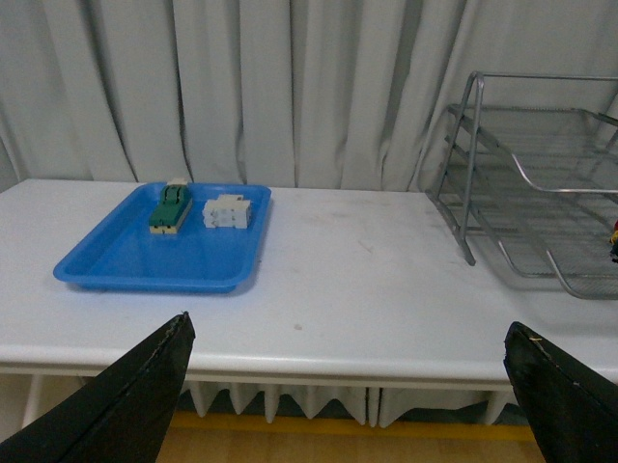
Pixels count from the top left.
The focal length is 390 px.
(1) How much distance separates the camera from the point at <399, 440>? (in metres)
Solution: Maybe 1.131 m.
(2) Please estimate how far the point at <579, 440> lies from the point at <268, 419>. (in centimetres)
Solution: ~121.7 cm
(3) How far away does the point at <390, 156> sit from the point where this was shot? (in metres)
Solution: Roughly 0.769 m from the viewpoint.
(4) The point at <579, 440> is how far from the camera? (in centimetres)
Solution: Maybe 7.6 cm.
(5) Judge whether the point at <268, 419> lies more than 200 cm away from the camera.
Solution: No.
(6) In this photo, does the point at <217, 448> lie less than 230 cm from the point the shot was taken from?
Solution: Yes.
